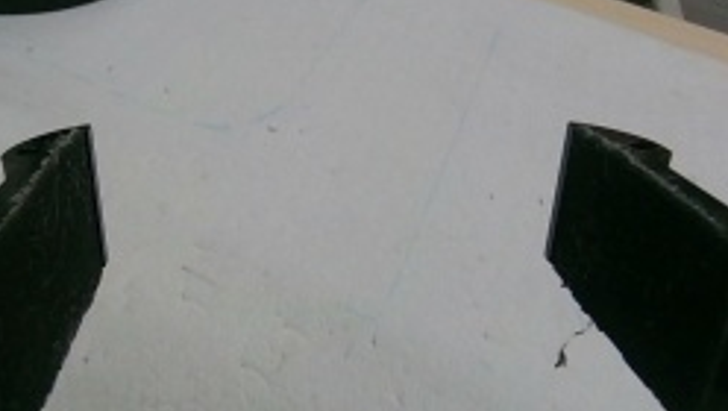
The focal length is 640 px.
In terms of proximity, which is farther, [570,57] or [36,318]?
[570,57]

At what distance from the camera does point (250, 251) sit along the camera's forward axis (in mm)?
216

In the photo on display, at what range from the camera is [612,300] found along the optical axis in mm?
102

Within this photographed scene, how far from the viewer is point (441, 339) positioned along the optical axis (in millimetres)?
210

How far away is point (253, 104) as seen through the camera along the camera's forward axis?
0.269m

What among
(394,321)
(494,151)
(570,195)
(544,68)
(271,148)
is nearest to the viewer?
(570,195)

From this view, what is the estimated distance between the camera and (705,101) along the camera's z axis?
34.1cm

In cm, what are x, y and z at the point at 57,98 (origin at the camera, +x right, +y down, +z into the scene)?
(-12.6, -4.4, 24.6)

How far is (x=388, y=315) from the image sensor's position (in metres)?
0.211

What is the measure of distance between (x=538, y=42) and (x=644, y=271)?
0.278 metres

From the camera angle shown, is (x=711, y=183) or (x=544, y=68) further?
(x=544, y=68)

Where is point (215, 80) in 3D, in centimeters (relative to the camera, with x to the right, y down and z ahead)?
(-6.5, -5.5, 27.4)

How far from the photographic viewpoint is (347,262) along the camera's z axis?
8.74 inches

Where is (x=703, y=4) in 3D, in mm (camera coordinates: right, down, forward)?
(961, -580, 1971)

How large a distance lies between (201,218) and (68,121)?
72mm

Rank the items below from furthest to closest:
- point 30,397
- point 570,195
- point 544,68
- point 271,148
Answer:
point 544,68 > point 271,148 > point 570,195 > point 30,397

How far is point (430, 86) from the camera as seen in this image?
0.994 feet

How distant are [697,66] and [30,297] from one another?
369 mm

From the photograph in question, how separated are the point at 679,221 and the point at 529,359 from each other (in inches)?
5.24

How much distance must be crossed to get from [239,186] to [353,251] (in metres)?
0.049

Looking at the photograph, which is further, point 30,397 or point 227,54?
point 227,54

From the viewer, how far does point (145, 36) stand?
11.24 inches

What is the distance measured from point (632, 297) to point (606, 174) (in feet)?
0.061
